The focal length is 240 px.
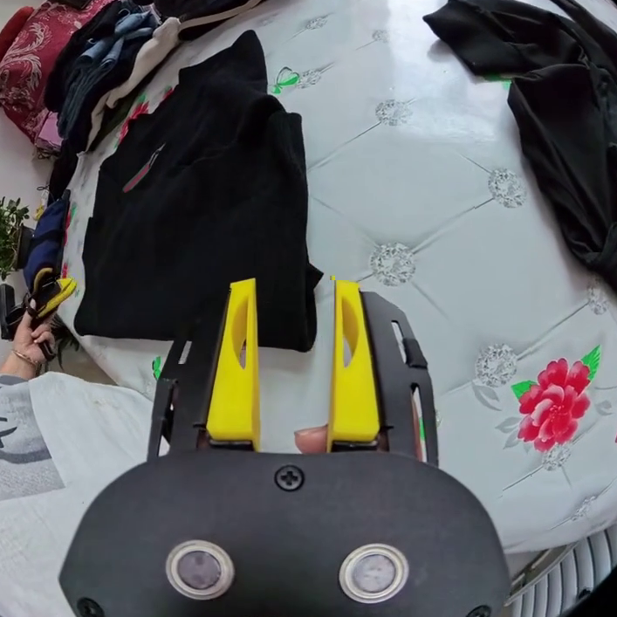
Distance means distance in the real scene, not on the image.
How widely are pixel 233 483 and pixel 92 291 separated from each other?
0.602 meters

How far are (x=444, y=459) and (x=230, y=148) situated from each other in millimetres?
403

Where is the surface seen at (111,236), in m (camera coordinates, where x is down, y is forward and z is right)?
(-0.143, 0.386, -0.406)

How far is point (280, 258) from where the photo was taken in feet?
0.775

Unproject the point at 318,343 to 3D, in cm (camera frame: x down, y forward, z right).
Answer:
(3.3, 23.2, 0.9)

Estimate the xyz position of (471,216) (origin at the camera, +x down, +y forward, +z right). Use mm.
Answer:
(-75, 177, 143)

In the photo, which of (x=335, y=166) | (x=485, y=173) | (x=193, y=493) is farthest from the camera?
(x=335, y=166)

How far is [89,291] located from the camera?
0.428 metres

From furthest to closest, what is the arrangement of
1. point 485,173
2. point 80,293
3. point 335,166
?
point 80,293 > point 335,166 > point 485,173

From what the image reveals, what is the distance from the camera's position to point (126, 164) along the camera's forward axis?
0.391m

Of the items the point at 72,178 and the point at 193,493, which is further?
the point at 72,178

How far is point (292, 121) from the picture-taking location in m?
0.223

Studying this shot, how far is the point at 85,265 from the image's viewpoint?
43.9 centimetres

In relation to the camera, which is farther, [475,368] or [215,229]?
[215,229]

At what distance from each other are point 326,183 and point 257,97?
13.2cm

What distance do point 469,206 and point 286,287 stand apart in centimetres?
18.5

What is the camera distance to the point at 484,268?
175 mm

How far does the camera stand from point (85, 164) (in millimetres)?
583

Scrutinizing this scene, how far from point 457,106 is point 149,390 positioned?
0.564m

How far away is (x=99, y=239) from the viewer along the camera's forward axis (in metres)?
0.413

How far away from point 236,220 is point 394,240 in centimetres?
17.1

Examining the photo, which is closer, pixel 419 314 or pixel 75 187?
pixel 419 314

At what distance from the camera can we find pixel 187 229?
28.5 centimetres
